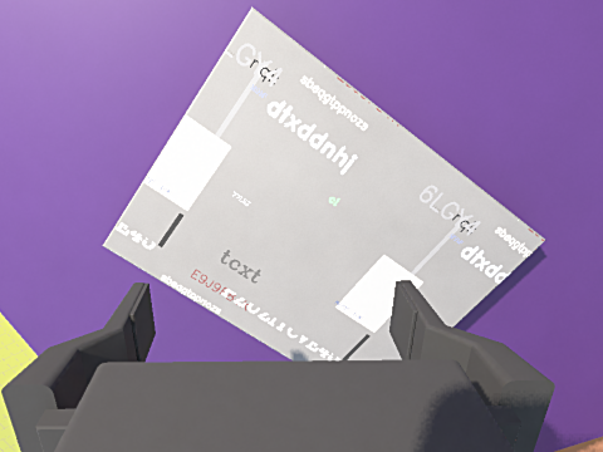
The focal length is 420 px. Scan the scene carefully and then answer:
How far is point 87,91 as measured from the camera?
0.722 feet

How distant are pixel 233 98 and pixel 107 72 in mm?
74

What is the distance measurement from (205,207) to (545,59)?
0.198 meters

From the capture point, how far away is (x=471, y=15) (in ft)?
0.731

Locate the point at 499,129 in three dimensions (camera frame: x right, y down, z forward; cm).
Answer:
(11.0, -5.4, 24.6)

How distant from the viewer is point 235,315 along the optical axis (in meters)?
0.255

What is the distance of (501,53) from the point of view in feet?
0.757

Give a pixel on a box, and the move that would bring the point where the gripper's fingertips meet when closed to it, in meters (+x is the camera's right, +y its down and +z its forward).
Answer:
(310,209), offset (0.016, -0.039, 0.082)

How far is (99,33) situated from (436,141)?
193mm

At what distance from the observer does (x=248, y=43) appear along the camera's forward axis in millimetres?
200

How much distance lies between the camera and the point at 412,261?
0.250 meters

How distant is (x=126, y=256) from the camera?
0.236 m

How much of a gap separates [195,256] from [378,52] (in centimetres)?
15.1

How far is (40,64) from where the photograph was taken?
21.3cm

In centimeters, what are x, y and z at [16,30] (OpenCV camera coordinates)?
(-15.0, -10.3, 20.7)
